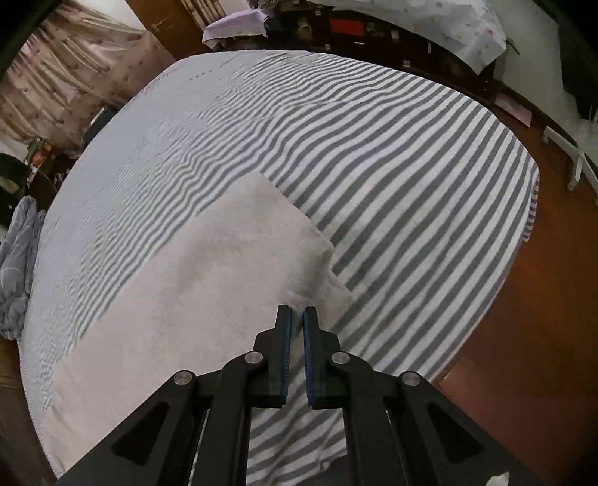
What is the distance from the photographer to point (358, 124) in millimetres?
216

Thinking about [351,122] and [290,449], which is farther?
[351,122]

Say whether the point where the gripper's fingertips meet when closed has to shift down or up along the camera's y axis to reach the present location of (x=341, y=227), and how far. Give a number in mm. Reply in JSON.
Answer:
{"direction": "up", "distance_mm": 56}

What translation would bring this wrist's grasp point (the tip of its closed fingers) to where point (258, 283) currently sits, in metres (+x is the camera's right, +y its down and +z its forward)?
(-0.024, -0.018, 0.006)

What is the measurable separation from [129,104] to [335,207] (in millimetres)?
1196

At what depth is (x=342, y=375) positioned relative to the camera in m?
0.067

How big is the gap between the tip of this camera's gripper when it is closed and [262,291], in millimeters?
25

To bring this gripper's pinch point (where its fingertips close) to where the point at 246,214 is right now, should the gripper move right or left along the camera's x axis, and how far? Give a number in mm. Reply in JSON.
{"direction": "left", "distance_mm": 38}

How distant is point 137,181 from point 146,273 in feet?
0.771

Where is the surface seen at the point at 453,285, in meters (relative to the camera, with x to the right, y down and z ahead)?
(0.110, 0.023, 0.134)

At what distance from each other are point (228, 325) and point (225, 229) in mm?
69

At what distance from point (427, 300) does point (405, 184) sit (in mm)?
98

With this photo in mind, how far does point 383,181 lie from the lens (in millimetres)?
180

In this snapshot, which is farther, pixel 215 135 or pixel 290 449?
pixel 215 135

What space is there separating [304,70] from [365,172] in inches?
10.96

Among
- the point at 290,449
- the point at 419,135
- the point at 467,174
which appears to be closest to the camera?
the point at 290,449

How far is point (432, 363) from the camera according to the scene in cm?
11.9

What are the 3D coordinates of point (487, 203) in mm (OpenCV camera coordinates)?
(165, -43, 145)

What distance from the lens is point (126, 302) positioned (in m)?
0.175

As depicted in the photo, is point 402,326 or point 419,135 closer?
point 402,326

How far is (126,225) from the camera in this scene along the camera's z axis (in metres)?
0.268

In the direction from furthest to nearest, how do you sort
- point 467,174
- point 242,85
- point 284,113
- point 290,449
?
point 242,85 > point 284,113 > point 467,174 > point 290,449

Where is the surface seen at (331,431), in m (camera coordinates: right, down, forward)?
(0.022, 0.118, 0.117)

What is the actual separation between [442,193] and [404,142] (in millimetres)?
69

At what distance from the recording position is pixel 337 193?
18.8 centimetres

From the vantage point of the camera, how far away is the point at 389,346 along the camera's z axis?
13.2cm

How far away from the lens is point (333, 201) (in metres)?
0.186
